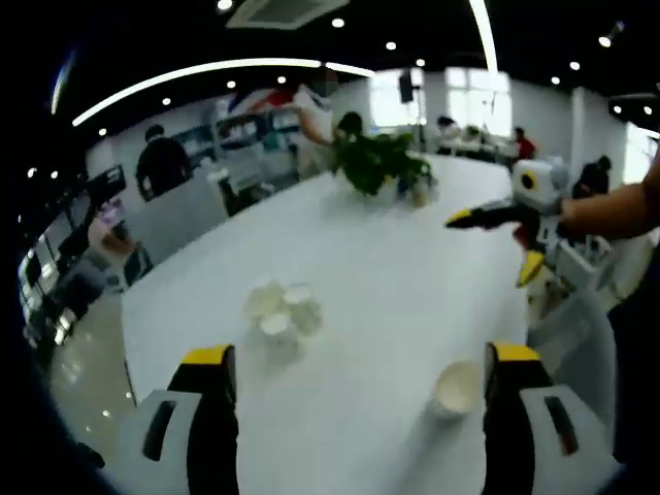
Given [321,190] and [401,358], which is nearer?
[401,358]

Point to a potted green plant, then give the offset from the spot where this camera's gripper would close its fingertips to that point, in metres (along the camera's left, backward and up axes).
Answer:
(380, 163), offset (-0.100, -0.586, 0.361)

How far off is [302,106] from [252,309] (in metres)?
1.525

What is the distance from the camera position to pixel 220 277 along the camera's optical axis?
0.576m

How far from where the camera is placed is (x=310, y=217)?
2.764 ft

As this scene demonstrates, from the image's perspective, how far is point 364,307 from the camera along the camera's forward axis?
0.445 meters

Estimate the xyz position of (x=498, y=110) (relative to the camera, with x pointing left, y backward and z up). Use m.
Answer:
(-3.377, -3.392, 3.283)

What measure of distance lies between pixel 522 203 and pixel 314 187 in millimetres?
1083

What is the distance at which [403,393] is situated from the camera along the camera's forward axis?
28.5 cm

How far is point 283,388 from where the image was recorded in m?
0.306

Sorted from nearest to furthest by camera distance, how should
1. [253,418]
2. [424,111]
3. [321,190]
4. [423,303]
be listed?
[253,418], [423,303], [321,190], [424,111]

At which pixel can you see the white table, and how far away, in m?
(371, 268), 0.547 m

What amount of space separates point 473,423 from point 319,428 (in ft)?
0.763

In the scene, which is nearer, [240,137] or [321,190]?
[321,190]

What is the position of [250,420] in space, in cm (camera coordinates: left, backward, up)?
(16.5, -25.1, -27.0)

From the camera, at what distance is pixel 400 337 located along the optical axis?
0.375m

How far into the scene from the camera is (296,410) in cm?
27.2

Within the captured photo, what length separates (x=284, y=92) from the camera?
4657 mm

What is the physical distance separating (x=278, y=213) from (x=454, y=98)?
540.2cm

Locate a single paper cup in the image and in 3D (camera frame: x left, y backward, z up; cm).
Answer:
[454,387], at (-12.1, -20.5, -15.8)
